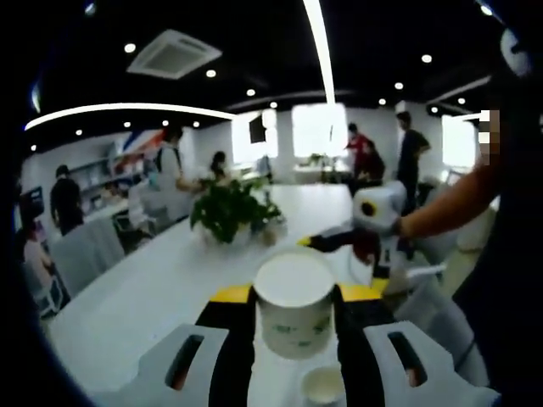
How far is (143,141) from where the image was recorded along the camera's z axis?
11.932 feet

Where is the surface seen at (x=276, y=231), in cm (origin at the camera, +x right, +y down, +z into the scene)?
(-5.9, 10.1, 82.0)

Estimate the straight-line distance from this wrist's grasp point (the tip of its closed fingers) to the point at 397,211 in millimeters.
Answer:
197

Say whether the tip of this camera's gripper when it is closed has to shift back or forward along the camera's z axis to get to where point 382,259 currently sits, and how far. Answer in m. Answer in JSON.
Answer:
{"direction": "forward", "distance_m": 0.102}

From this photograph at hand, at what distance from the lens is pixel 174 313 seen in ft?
1.316

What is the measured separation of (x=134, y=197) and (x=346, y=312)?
2741 mm

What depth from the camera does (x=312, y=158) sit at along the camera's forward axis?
13.968 feet

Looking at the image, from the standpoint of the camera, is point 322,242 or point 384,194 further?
point 322,242

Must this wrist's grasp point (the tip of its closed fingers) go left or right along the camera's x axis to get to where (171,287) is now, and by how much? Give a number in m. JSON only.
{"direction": "left", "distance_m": 0.422}

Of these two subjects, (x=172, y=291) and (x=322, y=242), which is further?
(x=172, y=291)

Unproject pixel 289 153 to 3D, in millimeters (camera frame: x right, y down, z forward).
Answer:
(18, -1666, 5245)

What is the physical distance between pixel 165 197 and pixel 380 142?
511.7cm

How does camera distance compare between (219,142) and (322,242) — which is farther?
(219,142)

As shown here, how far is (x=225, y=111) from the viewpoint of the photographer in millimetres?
4726

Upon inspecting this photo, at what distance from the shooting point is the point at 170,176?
120.3 cm

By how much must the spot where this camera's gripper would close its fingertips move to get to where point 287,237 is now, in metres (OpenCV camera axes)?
(-0.007, 0.088, 0.735)

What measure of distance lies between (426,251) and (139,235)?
3.346 m

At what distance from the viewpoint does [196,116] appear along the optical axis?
479.3 centimetres

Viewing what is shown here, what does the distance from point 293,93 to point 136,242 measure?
4.633 m

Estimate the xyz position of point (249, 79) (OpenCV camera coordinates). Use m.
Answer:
(-0.860, -2.833, 3.150)

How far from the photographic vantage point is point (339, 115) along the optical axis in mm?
4533

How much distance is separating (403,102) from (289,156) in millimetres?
3724

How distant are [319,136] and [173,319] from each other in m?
5.232

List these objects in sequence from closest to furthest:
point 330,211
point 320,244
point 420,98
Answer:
point 320,244 < point 330,211 < point 420,98

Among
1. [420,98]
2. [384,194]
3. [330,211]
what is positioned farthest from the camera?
[420,98]

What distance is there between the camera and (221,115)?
476.0 cm

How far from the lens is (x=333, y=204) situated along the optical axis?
128.2 centimetres
